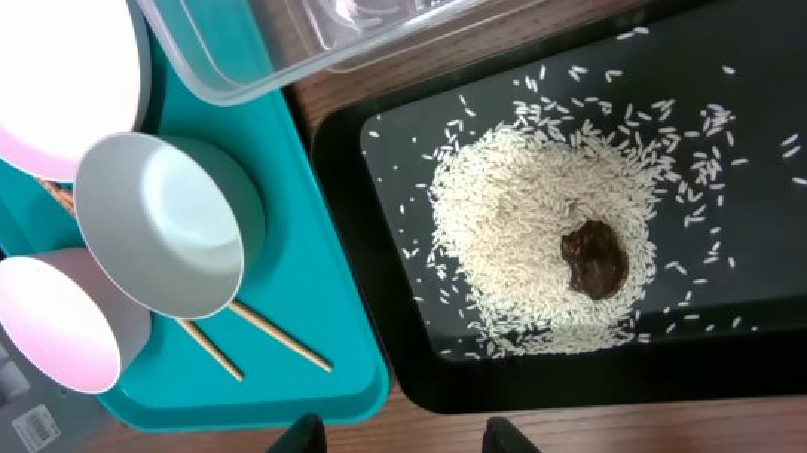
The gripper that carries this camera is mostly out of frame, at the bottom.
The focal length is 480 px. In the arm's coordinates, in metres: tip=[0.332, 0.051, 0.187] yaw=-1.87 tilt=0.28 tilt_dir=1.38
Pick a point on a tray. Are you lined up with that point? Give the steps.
Tray: pixel (797, 45)
Going straight down, the gripper lands at: (502, 181)
Gap right in the picture ≈ 0.114 m
Gap up in the picture ≈ 0.068 m
Picture right, in the arm's axes = (cos(yaw), sin(yaw)) = (cos(-1.87), sin(-1.87)) = (-0.295, -0.956)
Picture up, in the arm's axes = (-sin(yaw), cos(yaw)) = (0.956, -0.295)
Move = gap right · picture right + gap up · picture up = 0.114 · (-0.295, -0.956) + 0.068 · (0.956, -0.295) = (0.031, -0.129) m
Goal = tip + move = (0.332, 0.051) + (0.031, -0.129) = (0.363, -0.078) m
Length of the move = √(0.031² + (-0.129)²) = 0.133 m
Lined up (within 0.02 m)? 0.133 ≥ 0.02, so no
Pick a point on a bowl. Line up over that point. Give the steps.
Bowl: pixel (76, 326)
Going straight down, the gripper lands at: (502, 181)
Gap right in the picture ≈ -0.324 m
Gap up in the picture ≈ -0.144 m
Picture right, in the arm's axes = (cos(yaw), sin(yaw)) = (cos(-1.87), sin(-1.87)) = (-0.295, -0.956)
Picture up, in the arm's axes = (-sin(yaw), cos(yaw)) = (0.956, -0.295)
Move = gap right · picture right + gap up · picture up = -0.324 · (-0.295, -0.956) + (-0.144) · (0.956, -0.295) = (-0.042, 0.352) m
Goal = tip + move = (0.332, 0.051) + (-0.042, 0.352) = (0.290, 0.403) m
Length of the move = √((-0.042)² + 0.352²) = 0.354 m
Lined up already (within 0.02 m)? 0.354 ≥ 0.02, so no
